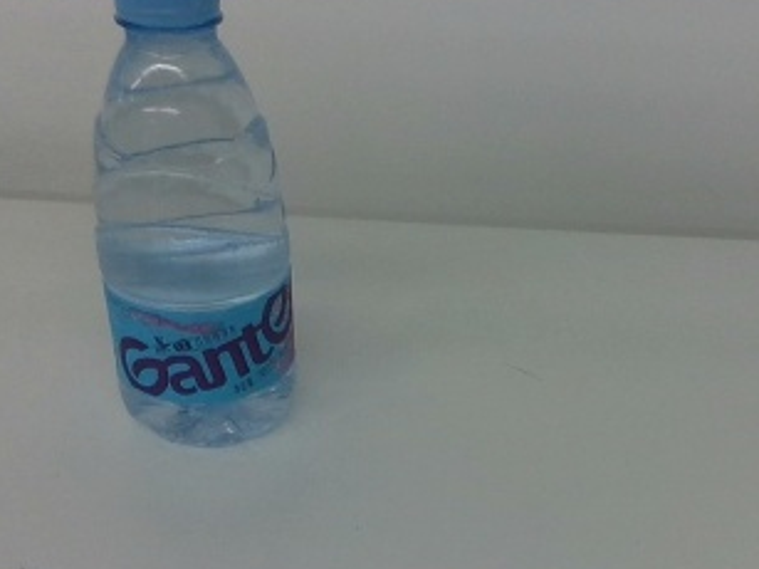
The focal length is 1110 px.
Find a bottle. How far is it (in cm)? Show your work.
Position in the image: (191, 231)
Endpoints: (96, 209), (278, 194)
Size in pixels = √((278 − 96)² + (209 − 194)²) = 183 px
Actual size ≈ 6.1 cm
Depth = focal length × actual size ÷ size in pixels = 1110 × 6.1 ÷ 183 = 37.0 cm
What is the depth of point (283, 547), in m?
0.372
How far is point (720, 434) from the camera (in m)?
0.442
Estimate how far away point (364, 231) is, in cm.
58.6
